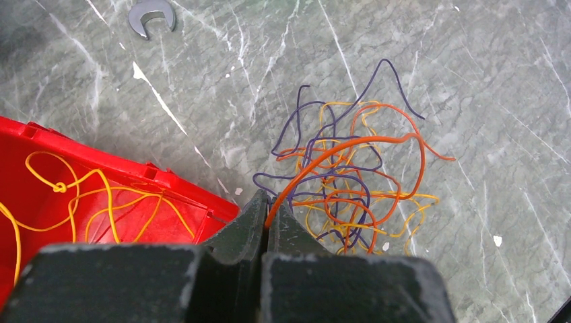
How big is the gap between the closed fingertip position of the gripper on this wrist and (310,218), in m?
0.123

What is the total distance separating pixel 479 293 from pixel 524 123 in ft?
0.599

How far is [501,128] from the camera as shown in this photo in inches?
11.77

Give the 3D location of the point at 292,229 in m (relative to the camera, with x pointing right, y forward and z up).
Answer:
(0.003, 0.094, -0.021)

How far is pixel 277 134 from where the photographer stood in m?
0.285

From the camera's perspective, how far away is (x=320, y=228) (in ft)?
0.862

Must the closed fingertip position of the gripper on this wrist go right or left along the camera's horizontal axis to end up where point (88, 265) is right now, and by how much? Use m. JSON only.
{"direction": "left", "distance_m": 0.016}

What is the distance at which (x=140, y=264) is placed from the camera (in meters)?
0.033

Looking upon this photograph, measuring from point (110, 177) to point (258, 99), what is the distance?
15.1 cm

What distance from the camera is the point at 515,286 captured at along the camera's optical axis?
25.6cm

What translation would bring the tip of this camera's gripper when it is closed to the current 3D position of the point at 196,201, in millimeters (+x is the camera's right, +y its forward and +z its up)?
(-56, 55, -9)

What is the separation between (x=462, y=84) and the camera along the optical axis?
311mm

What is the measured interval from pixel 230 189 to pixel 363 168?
0.416ft

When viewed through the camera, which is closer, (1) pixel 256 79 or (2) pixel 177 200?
(2) pixel 177 200

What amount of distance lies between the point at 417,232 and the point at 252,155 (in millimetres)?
169

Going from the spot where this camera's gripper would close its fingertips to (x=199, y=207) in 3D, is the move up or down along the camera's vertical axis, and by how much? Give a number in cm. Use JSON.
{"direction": "down", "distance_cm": 2.1}

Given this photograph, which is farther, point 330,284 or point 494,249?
point 494,249

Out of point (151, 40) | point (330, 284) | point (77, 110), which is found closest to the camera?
point (330, 284)

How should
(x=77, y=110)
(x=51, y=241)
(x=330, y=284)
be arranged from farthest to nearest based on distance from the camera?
(x=77, y=110)
(x=51, y=241)
(x=330, y=284)

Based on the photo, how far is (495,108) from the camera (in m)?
0.305

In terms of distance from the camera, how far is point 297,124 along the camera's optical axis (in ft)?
0.945

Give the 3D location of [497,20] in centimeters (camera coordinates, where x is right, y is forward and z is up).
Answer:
(25.0, 33.8, 16.8)

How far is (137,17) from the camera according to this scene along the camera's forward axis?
30.8 cm

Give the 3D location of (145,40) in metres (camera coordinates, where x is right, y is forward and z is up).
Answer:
(-0.149, 0.308, 0.132)

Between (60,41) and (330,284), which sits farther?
(60,41)

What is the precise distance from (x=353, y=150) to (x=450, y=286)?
0.148 m

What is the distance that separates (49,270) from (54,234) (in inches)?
10.97
